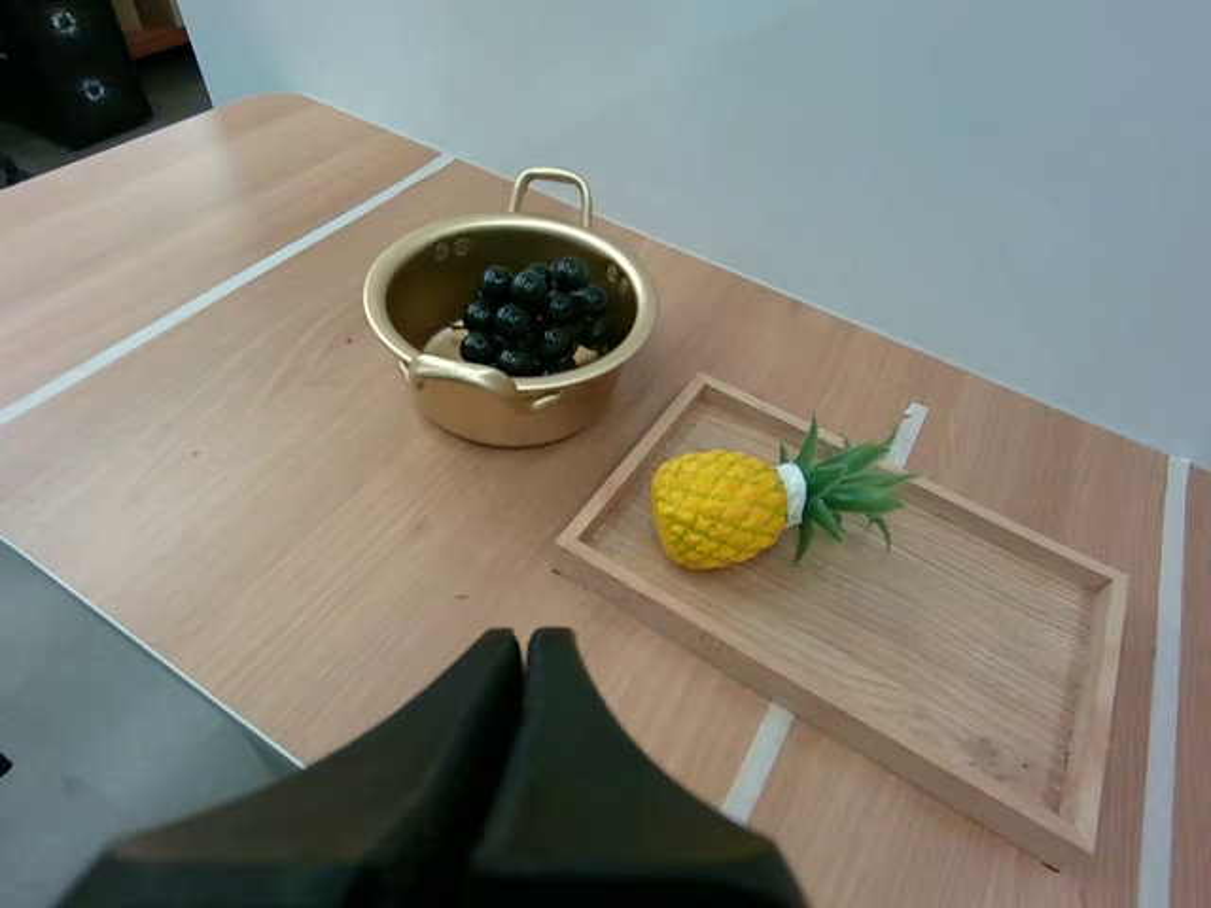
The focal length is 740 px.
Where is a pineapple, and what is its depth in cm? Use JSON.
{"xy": [725, 506], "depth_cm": 34.2}
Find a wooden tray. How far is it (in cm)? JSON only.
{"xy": [956, 653], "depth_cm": 36.5}
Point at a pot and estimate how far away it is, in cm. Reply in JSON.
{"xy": [422, 282], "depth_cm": 46.3}
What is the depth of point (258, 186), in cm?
60.1
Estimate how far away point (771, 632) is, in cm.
36.4
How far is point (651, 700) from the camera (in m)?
0.342
